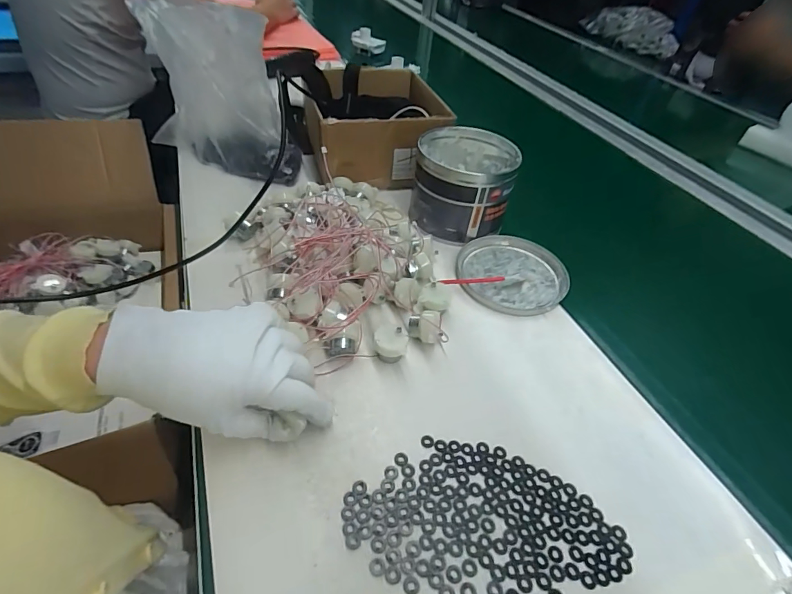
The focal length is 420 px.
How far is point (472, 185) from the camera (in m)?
0.499
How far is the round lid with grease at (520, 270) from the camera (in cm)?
50.2
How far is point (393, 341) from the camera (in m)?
0.380
